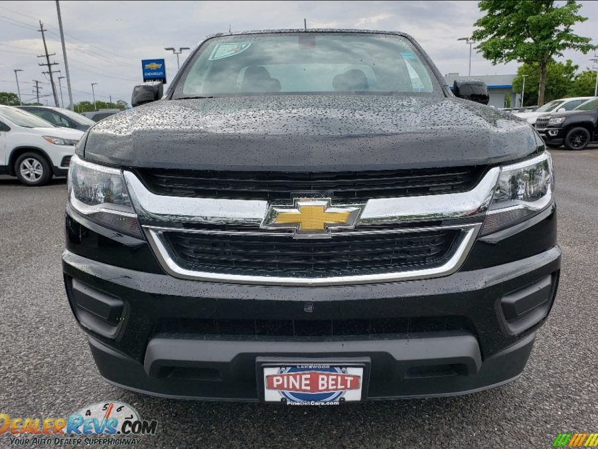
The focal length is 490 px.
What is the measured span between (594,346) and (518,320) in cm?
130

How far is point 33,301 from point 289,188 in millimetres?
2640

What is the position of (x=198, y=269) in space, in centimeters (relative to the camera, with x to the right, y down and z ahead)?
(-33, 15, 158)

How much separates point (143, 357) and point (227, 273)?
1.34 feet

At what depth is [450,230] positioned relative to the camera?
5.11 feet

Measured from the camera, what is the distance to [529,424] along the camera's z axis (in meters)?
1.99

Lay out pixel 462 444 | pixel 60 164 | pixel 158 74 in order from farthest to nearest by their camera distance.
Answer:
pixel 158 74, pixel 60 164, pixel 462 444

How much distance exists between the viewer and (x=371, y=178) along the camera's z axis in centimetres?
153

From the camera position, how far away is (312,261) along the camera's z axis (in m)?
1.57

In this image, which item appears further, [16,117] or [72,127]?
[72,127]

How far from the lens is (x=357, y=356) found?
1535 millimetres

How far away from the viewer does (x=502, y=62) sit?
24855mm

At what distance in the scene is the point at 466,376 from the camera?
64.1 inches

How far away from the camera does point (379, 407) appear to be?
211 cm

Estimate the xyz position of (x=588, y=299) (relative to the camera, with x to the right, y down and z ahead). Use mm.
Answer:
(1943, 501, 3258)

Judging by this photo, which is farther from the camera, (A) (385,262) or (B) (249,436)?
(B) (249,436)

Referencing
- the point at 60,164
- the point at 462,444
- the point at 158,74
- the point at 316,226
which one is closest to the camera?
the point at 316,226

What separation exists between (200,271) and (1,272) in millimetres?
3243

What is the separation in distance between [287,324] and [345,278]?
0.80ft

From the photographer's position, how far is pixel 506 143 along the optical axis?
5.42 feet

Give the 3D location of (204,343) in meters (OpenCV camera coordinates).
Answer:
(-0.30, 0.38, 1.56)

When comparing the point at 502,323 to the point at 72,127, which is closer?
the point at 502,323

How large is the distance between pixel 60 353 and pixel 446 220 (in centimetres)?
216
